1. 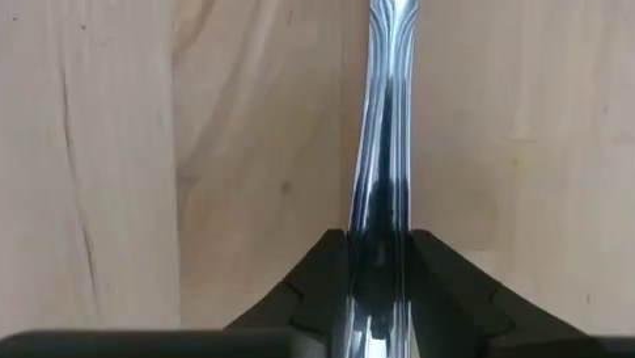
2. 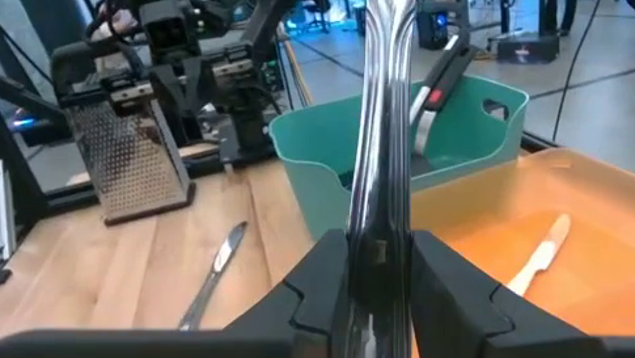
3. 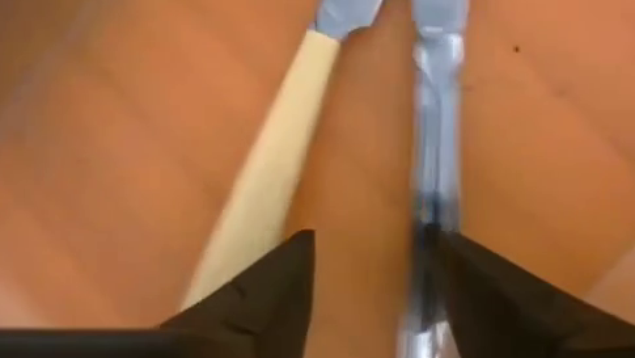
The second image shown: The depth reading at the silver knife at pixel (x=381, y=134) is 0.108m.
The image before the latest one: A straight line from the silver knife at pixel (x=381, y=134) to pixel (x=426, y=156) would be 0.485m long.
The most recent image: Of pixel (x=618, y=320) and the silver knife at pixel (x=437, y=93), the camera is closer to pixel (x=618, y=320).
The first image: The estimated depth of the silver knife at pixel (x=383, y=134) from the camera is 0.104m.
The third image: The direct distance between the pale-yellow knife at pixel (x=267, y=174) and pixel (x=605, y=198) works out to 0.093m.
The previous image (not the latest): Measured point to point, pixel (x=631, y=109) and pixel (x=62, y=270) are 3.127m apart.
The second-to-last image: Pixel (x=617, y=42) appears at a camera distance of 3.909m.
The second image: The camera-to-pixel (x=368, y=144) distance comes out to 0.109m.
